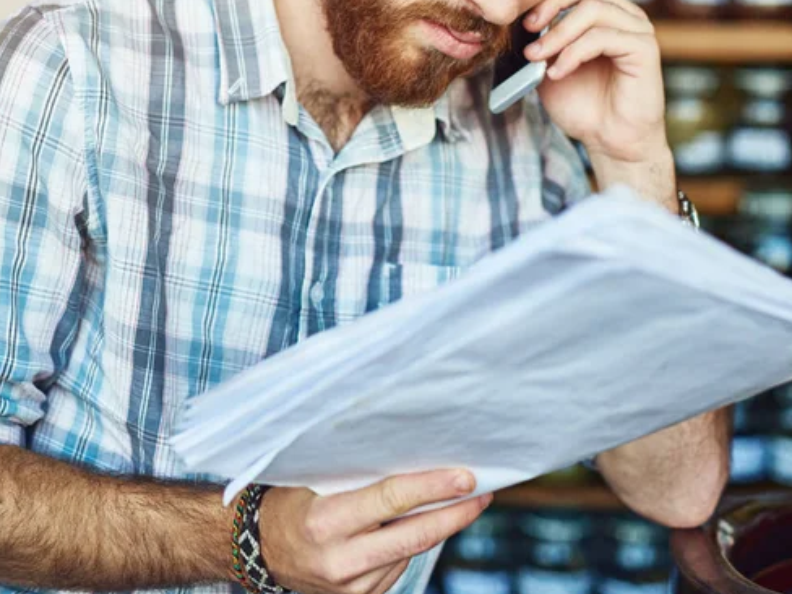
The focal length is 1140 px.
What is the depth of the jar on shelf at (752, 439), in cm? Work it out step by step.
Opposite edges: (756, 396), (749, 484)
Physical size ≈ 14.9 cm
Size in pixels = √((756 − 749)² + (484 − 396)²) = 88 px
Distance = focal length × physical size / size in pixels = 1140 × 14.9 / 88 = 193.0 cm
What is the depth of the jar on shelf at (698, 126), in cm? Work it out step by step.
Opposite edges: (690, 64), (696, 175)
Physical size ≈ 19.9 cm
Size in pixels = √((696 − 690)² + (175 − 64)²) = 111 px
Distance = focal length × physical size / size in pixels = 1140 × 19.9 / 111 = 204.4 cm
